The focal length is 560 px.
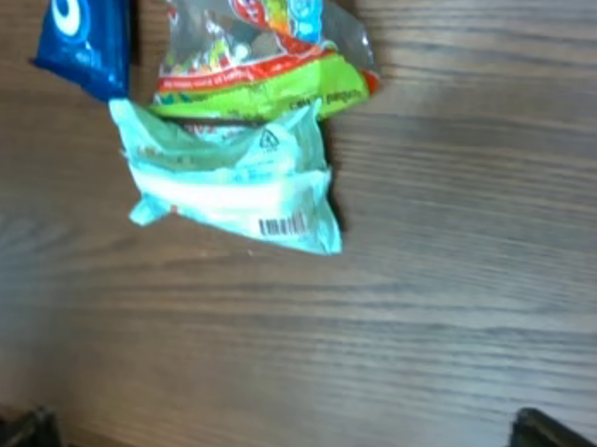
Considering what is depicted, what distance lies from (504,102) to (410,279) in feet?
0.343

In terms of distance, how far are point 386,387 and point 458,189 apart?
0.428ft

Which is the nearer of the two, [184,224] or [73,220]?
[184,224]

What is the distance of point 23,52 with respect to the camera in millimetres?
353

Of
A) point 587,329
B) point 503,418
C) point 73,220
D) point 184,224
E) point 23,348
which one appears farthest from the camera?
point 23,348

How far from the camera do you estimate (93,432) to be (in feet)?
1.479

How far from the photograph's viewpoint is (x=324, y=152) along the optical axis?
0.303 metres

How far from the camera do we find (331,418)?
35.9cm

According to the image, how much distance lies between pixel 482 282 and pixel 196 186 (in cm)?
15.6

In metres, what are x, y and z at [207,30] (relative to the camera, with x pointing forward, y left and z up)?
(0.267, 0.044, 0.092)

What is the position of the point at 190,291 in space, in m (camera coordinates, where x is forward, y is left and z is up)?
(0.367, 0.072, -0.045)

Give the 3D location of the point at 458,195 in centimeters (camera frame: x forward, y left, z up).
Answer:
(28.5, -8.1, 1.4)

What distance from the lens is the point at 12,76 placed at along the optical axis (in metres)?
0.362

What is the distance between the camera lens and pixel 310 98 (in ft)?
0.869

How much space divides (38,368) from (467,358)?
341 millimetres

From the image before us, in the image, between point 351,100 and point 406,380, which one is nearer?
point 351,100

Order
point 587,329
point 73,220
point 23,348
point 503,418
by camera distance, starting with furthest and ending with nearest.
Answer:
point 23,348, point 73,220, point 503,418, point 587,329

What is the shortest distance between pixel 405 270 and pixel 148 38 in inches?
7.69

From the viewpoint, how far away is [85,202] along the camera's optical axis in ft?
1.227

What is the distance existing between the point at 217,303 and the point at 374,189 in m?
0.132

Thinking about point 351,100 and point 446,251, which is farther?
point 446,251

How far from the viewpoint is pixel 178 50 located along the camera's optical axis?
292 mm

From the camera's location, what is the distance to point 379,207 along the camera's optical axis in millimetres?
302
